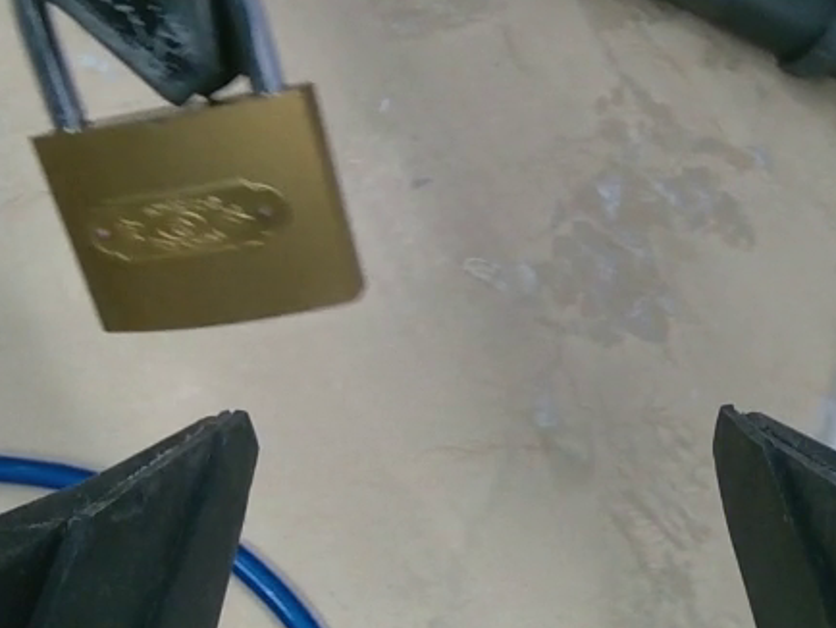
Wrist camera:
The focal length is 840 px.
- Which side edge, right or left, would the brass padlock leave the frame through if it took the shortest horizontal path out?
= left
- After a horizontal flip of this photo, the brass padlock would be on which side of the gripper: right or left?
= right
